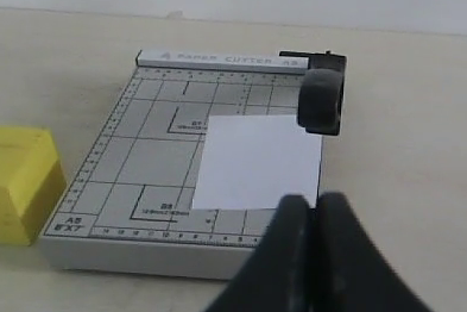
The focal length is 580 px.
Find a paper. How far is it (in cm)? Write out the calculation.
Position in the image: (259, 157)
Endpoints: (201, 161), (320, 161)
Size in the image = 320 - 201 = 119 px
Physical size: about 9.2 cm
Depth = focal length * physical size / size in the image = 580 * 9.2 / 119 = 44.8 cm
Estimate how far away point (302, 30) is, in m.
0.697
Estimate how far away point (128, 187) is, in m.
0.429
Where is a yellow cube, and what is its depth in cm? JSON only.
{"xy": [0, 178], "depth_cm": 40.6}
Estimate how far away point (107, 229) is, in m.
0.397
